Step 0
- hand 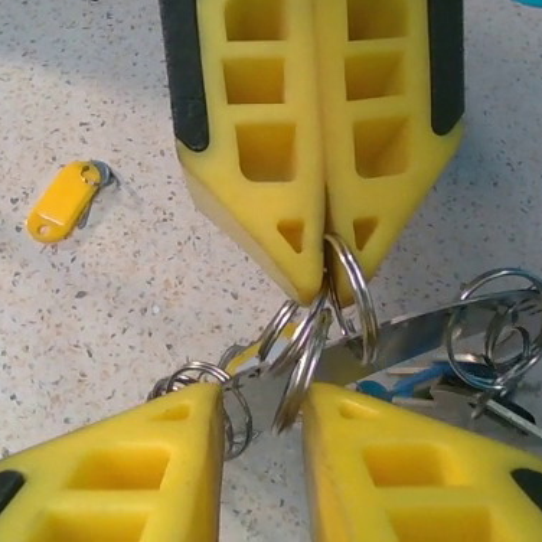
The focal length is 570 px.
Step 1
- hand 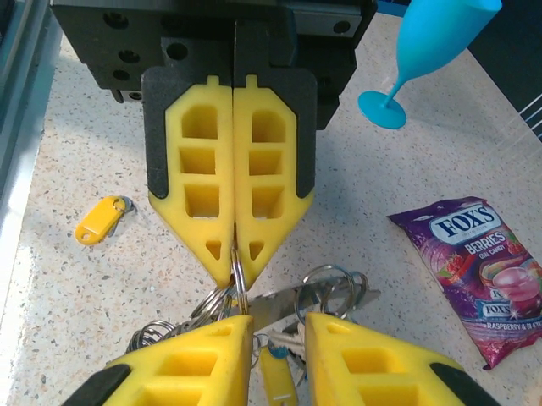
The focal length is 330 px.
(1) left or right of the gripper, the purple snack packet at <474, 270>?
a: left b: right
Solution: b: right
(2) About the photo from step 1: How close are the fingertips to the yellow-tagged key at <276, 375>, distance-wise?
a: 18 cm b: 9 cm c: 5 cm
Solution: a: 18 cm
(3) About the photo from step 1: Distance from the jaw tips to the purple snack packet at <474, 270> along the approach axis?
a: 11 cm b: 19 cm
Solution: b: 19 cm
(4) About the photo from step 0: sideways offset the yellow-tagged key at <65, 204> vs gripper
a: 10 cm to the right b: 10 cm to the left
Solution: b: 10 cm to the left
